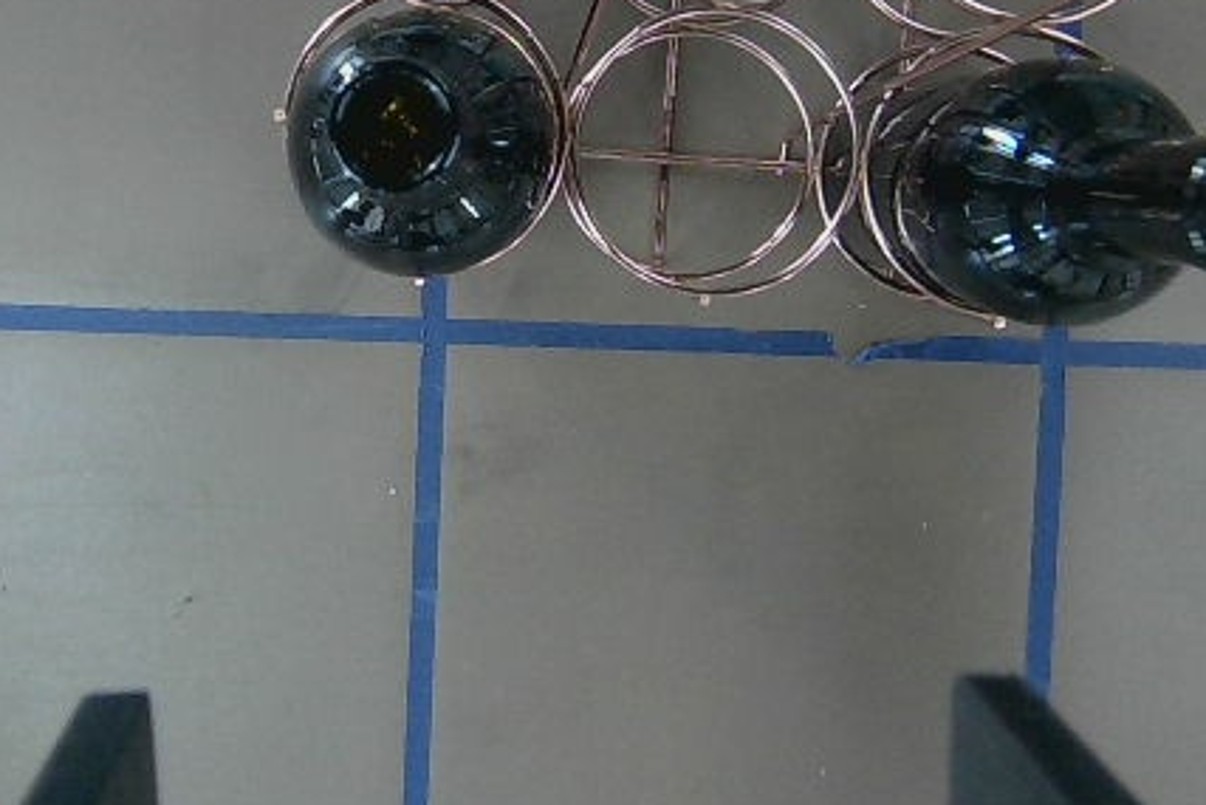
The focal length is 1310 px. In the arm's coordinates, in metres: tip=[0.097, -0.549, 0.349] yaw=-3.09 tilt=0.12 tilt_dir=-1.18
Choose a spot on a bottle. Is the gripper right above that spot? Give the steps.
Bottle: at (1040, 187)
Spot straight below the gripper: (519, 397)
Gap right in the picture ≈ 0.128 m
Gap up in the picture ≈ 0.071 m
Picture right, in the arm's axes = (cos(yaw), sin(yaw)) = (cos(-3.09), sin(-3.09)) = (-0.999, -0.052)
Picture up, in the arm's axes = (-sin(yaw), cos(yaw)) = (0.052, -0.999)
Move = gap right * picture right + gap up * picture up = 0.128 * (-0.999, -0.052) + 0.071 * (0.052, -0.999) = (-0.124, -0.078) m
Goal = tip + move = (0.097, -0.549) + (-0.124, -0.078) = (-0.027, -0.627) m
Length of the move = sqrt((-0.124)^2 + (-0.078)^2) = 0.146 m
Lined up (within 0.02 m)? 0.146 >= 0.02, so no
